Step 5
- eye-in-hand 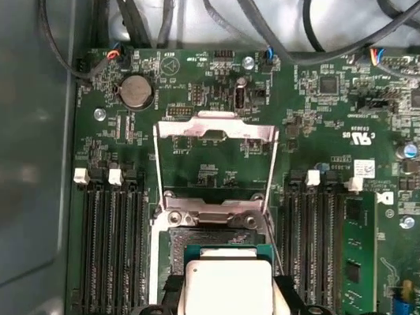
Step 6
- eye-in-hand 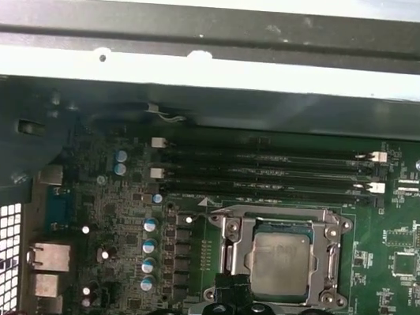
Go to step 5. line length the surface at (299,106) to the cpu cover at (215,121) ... 3 inches
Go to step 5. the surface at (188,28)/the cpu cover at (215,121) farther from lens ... the surface at (188,28)
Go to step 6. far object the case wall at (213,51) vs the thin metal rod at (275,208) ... the thin metal rod
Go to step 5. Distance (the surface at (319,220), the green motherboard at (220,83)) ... 4 inches
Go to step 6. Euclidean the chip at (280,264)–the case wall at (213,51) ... 7 inches
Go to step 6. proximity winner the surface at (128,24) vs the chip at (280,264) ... the surface at (128,24)
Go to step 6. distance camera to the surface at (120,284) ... 9 inches
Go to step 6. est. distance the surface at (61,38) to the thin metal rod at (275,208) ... 7 inches
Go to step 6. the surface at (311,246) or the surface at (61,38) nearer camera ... the surface at (61,38)
